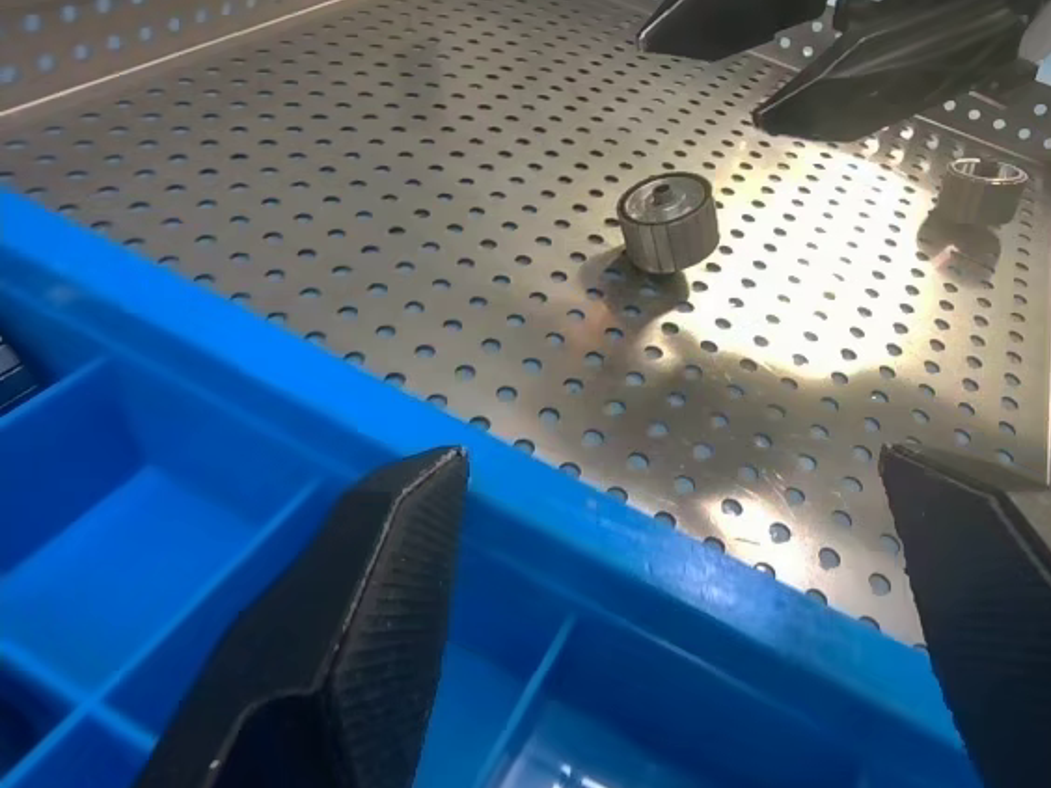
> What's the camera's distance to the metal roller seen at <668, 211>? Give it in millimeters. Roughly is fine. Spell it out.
two hundred sixty-nine millimetres
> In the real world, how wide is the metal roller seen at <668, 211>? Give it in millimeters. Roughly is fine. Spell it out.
thirty-four millimetres
